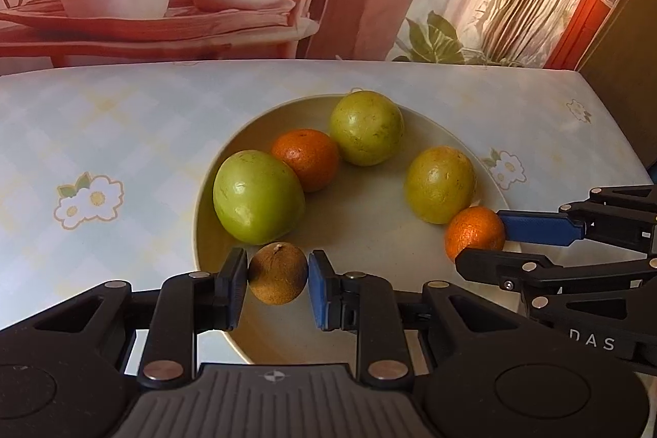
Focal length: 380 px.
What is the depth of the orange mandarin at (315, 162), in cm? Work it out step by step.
True span ≈ 3.8 cm
Edges: (288, 131), (332, 181)
Apparent span = √((332 − 288)² + (181 − 131)²) = 67 px
Depth = focal length × true span / apparent span = 380 × 3.8 / 67 = 21.6 cm
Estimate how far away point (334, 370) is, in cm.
6.0
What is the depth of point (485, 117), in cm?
30.4
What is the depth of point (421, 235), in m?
0.22
